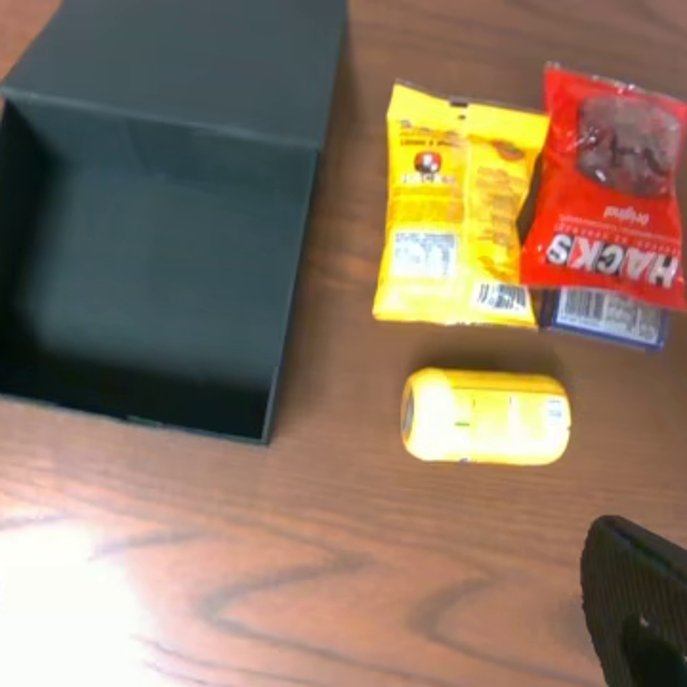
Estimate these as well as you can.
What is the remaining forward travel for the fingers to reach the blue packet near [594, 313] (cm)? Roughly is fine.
31 cm
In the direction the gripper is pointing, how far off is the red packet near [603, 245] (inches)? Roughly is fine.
13 in
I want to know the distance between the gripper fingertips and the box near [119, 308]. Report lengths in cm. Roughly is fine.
36 cm
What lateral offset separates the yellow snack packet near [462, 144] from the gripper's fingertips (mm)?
right: 128 mm
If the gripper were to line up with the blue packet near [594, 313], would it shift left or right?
right
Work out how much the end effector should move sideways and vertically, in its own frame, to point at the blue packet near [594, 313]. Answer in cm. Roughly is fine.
right: 21 cm; down: 8 cm
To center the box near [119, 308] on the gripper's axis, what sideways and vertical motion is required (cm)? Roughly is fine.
left: 11 cm; down: 9 cm
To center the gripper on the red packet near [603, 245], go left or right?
right
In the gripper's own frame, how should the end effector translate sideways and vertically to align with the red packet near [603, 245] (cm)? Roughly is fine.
right: 22 cm; down: 4 cm
